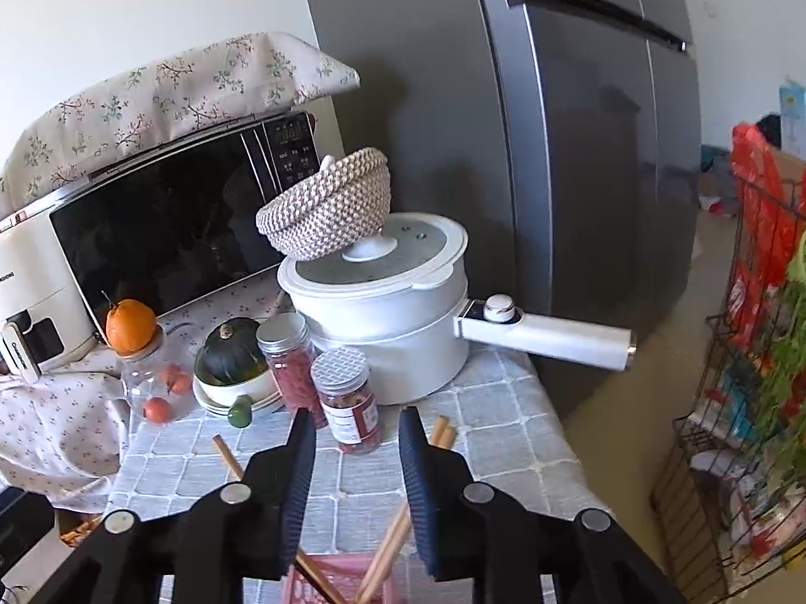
Which is at a greater distance from the camera, the white pot near (387, 296) or the small pink slotted holder near (303, 603)?
(A) the white pot (B) the small pink slotted holder
(A)
Kindly provide the distance between the woven basket near (341, 205) and the white pot near (387, 296).
(A) 7.2 centimetres (B) 11.2 centimetres
(B)
From end to end, how long is the woven basket near (341, 205)?
(A) 3.8 centimetres (B) 7.9 centimetres (C) 16.4 centimetres (D) 33.9 centimetres
(C)
